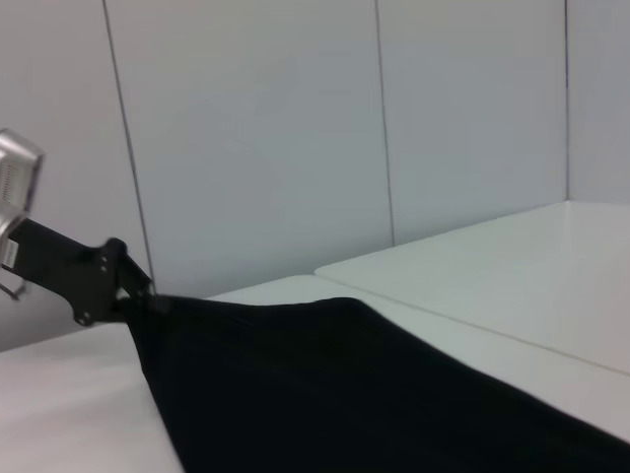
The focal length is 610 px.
**Next, the distance between pixel (x=516, y=222) and pixel (x=612, y=237).
[A] 36.5 centimetres [B] 9.7 centimetres [C] 70.5 centimetres [D] 18.8 centimetres**
D

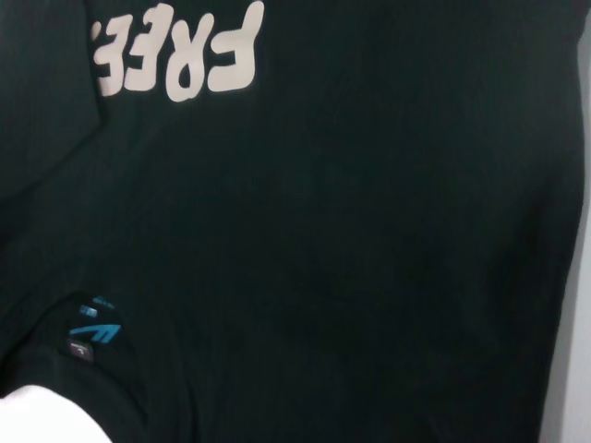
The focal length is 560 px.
**Next, the distance between pixel (x=111, y=305) and pixel (x=210, y=416).
[A] 9.7 centimetres [B] 4.8 centimetres [C] 2.4 centimetres [D] 19.5 centimetres**
A

